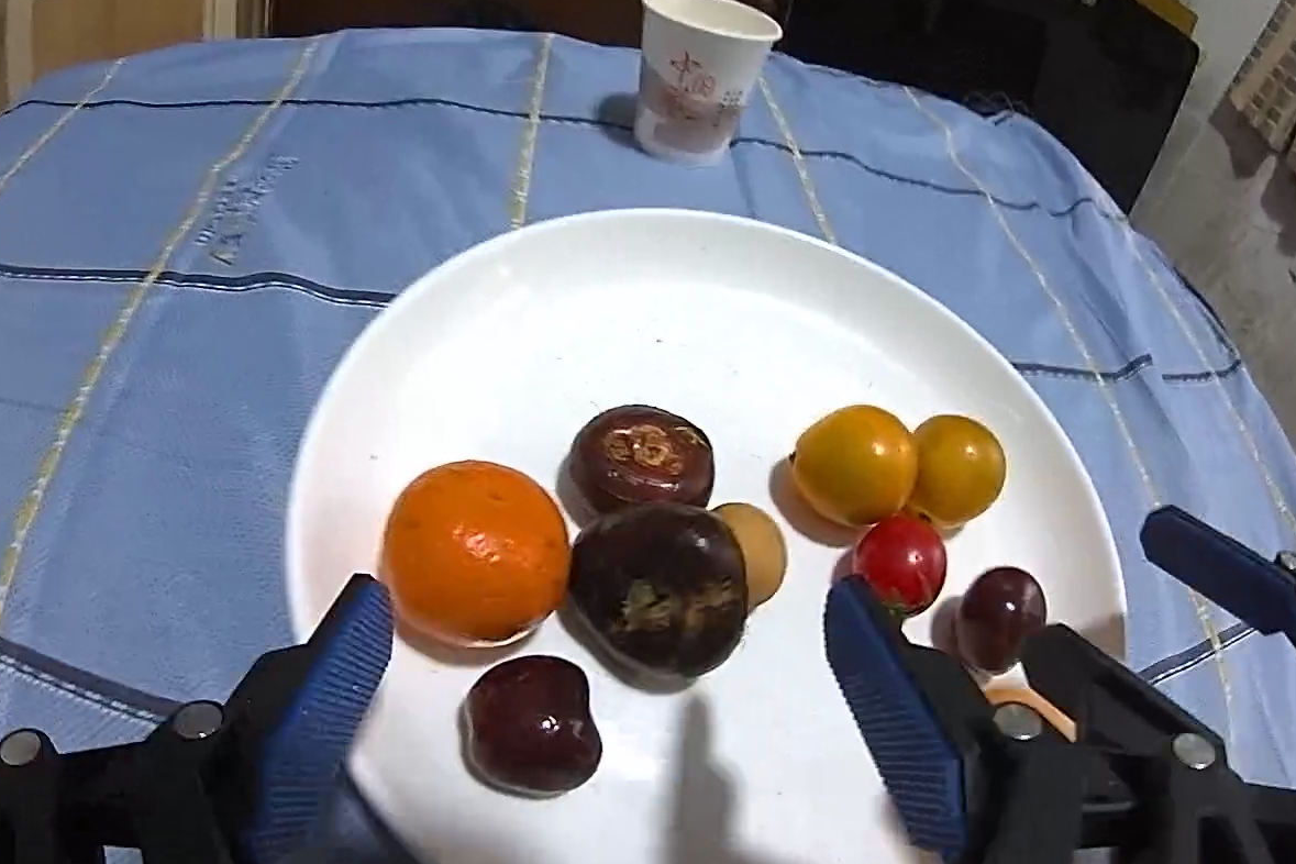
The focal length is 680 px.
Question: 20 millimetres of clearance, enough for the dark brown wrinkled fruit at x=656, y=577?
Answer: no

